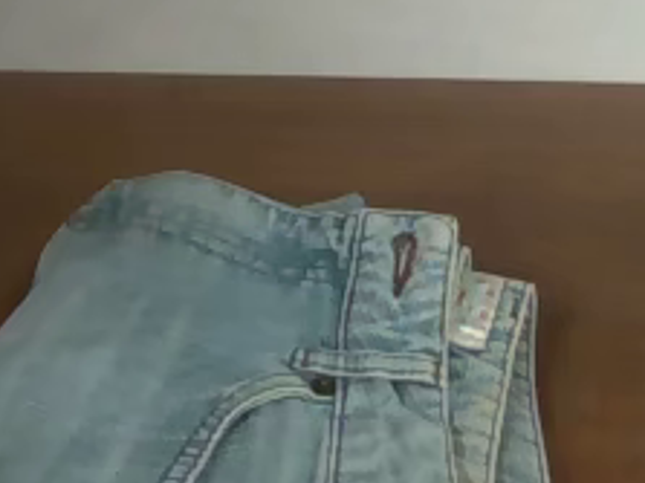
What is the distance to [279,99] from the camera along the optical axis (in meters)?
0.614

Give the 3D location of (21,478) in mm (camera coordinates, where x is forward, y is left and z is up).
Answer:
(292, 87, -69)

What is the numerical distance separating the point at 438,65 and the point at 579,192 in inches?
6.92

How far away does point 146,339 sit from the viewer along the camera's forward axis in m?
0.339

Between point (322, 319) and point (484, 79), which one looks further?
point (484, 79)

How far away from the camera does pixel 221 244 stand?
1.232ft

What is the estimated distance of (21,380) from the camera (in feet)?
1.065

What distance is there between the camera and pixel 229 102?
24.17 inches

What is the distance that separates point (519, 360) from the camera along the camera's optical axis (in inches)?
13.53

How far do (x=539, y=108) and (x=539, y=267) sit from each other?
0.581 feet

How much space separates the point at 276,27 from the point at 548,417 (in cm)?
37.0

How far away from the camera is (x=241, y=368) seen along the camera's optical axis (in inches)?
12.99

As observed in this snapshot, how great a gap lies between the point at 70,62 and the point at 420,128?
264 mm

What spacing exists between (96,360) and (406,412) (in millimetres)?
107

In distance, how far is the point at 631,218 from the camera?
1.522 feet

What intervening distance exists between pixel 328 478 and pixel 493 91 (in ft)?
1.249

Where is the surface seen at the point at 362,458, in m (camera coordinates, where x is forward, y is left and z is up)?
(0.290, -0.013, -0.066)

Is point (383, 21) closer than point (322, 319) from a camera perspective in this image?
No

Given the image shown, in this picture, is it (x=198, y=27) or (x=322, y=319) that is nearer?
(x=322, y=319)

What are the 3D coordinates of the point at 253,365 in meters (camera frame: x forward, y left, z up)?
(0.331, 0.023, -0.043)

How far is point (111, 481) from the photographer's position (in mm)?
293
